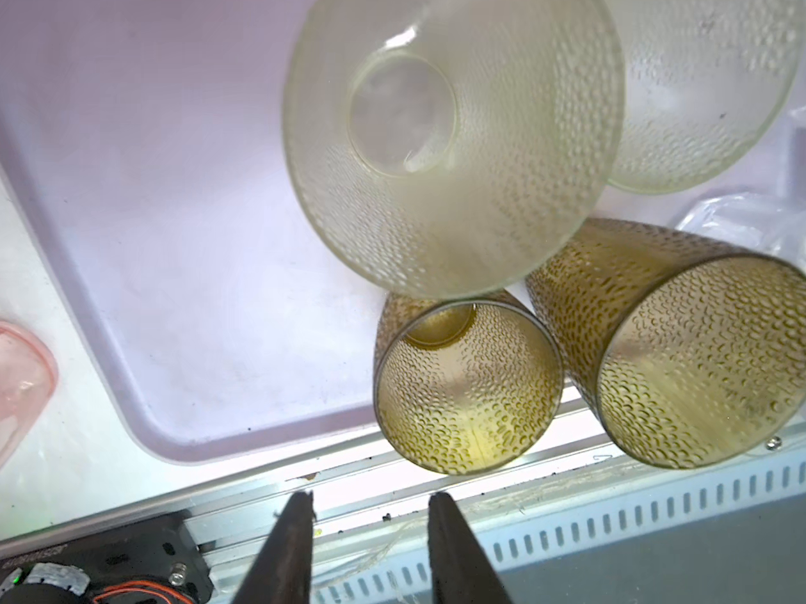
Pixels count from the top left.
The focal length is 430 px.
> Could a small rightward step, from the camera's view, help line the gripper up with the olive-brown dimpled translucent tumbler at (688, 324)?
Yes
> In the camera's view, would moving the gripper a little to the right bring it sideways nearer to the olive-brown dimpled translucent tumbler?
Yes
